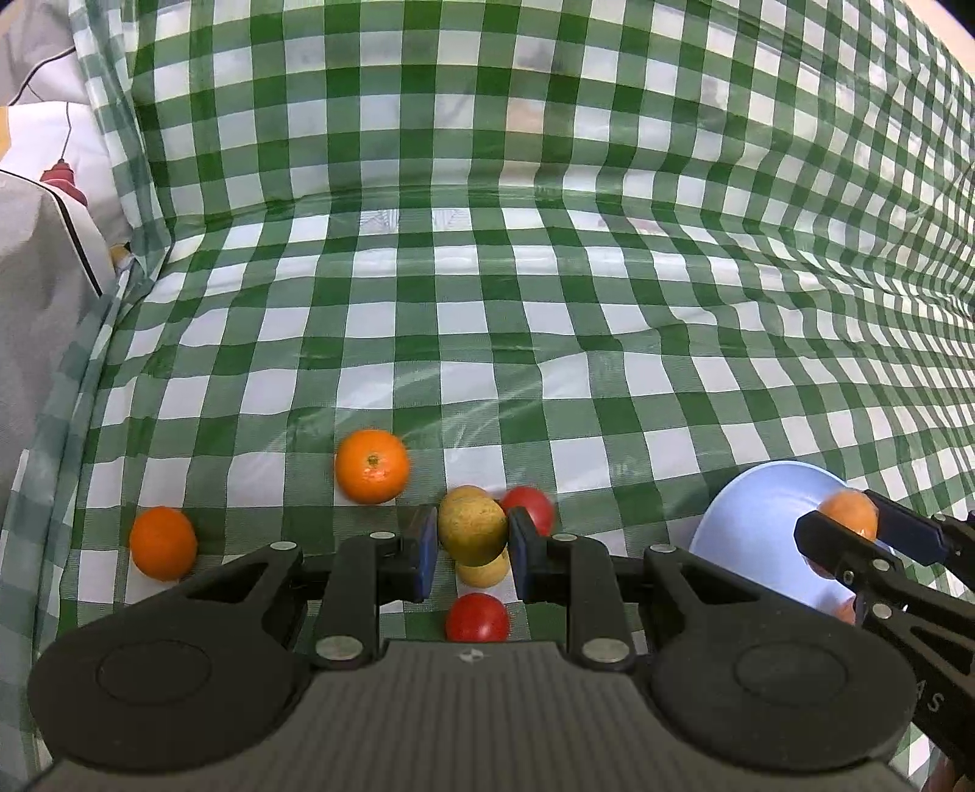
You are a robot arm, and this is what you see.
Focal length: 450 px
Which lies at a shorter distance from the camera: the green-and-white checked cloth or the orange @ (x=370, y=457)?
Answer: The orange
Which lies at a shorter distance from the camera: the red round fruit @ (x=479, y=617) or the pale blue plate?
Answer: The red round fruit
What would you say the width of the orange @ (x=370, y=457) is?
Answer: 37 mm
